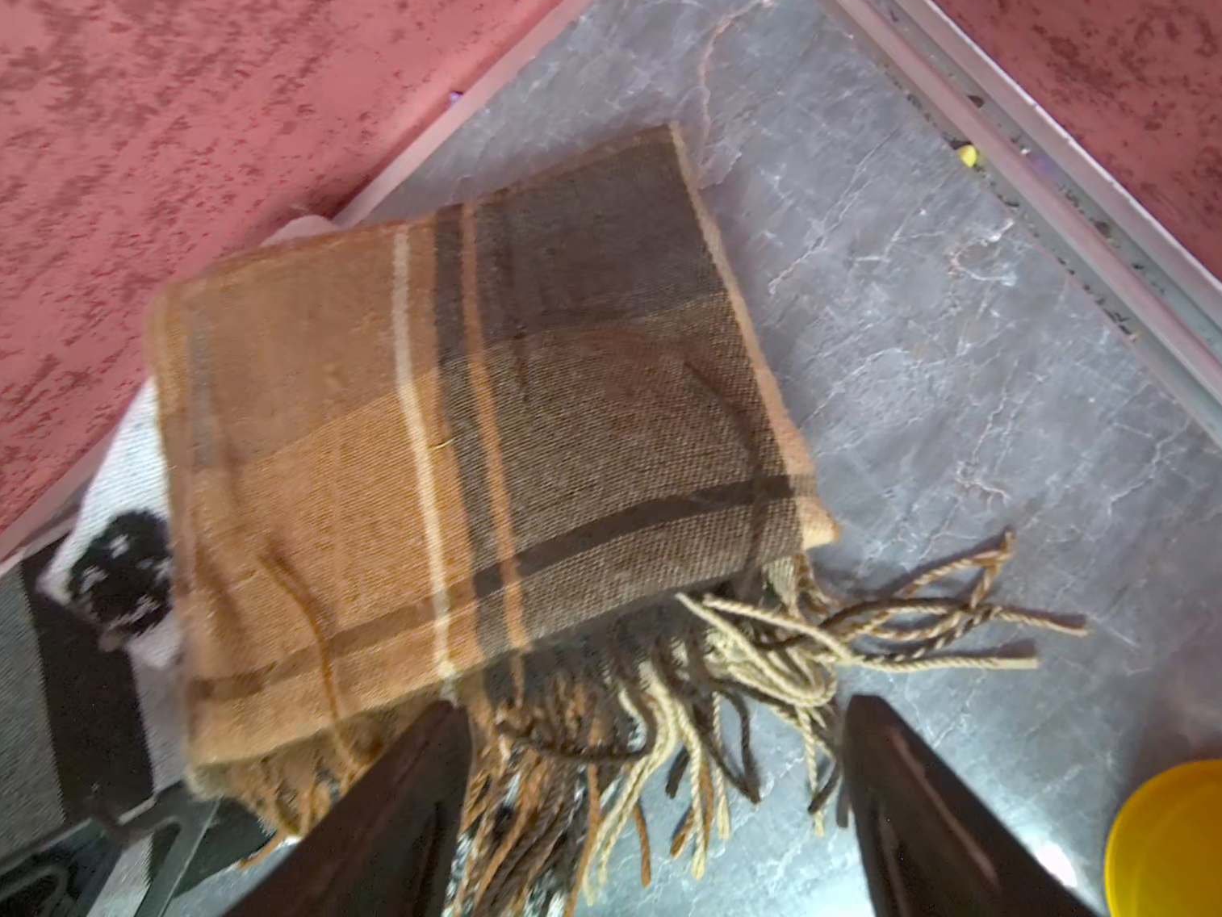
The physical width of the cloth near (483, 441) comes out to 0.265 metres.
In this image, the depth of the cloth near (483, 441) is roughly 0.221 metres.
